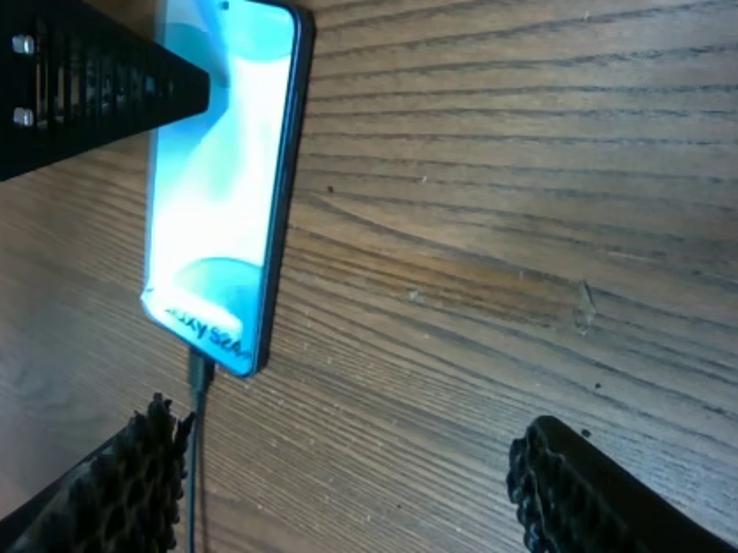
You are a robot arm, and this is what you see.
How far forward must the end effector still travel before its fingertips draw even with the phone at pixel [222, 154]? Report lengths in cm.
Roughly 15.5 cm
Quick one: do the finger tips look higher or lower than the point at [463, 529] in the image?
Higher
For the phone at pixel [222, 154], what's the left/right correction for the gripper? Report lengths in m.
Left 0.059 m
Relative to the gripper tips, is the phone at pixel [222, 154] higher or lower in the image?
Higher
